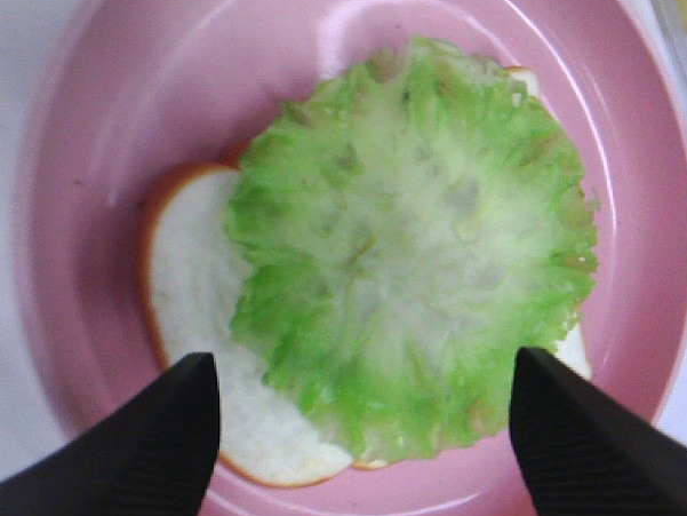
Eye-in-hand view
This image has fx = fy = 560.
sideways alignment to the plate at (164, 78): 5 cm to the left
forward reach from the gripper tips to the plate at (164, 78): 5 cm
